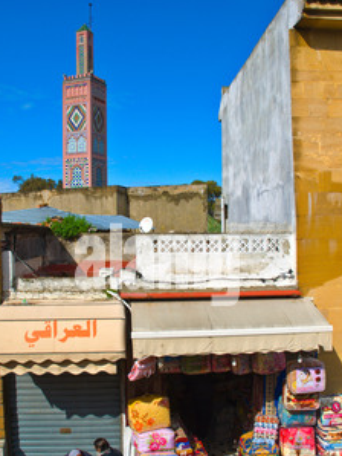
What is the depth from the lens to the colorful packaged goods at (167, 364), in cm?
833.6
